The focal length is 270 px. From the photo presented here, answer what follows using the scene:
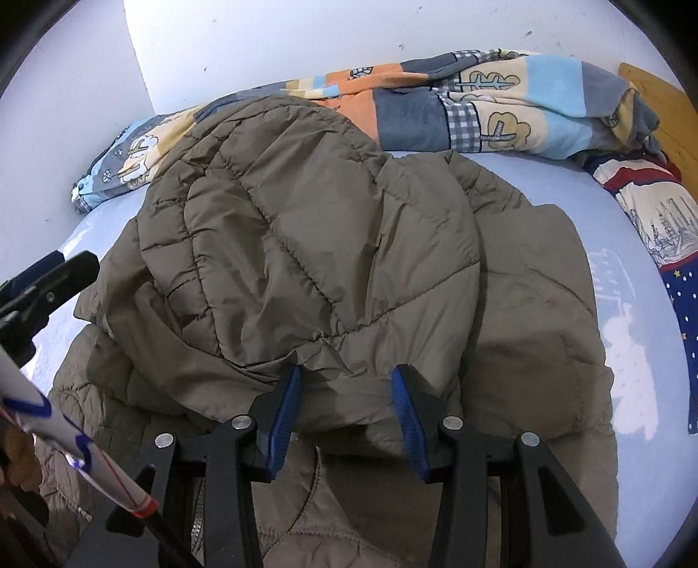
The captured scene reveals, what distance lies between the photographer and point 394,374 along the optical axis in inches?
4.03

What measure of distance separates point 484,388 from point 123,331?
0.693 feet

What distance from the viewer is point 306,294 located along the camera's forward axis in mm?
122

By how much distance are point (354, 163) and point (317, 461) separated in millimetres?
165

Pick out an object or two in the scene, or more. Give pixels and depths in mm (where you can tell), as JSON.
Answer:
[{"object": "pillow", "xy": [655, 219]}, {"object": "large olive-brown quilted jacket", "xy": [306, 245], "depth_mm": 127}, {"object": "patchwork blanket", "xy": [502, 114], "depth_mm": 305}]

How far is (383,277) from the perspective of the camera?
12.4cm

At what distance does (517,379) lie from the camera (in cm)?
11.6

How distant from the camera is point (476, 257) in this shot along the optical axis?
122 millimetres

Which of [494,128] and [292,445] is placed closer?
[292,445]

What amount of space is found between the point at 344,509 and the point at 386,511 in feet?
0.067

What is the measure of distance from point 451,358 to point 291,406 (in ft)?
0.227

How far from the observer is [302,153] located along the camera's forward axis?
144 mm

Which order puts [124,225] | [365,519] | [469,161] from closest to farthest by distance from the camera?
1. [365,519]
2. [469,161]
3. [124,225]

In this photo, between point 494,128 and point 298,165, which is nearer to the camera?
point 298,165

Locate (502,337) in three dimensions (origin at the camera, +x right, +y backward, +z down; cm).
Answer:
(8.7, -12.8, 2.0)

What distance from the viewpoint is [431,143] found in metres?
0.367

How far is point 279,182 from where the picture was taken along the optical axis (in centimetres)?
14.0

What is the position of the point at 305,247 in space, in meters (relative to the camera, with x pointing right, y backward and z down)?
(-0.019, -0.127, -0.026)
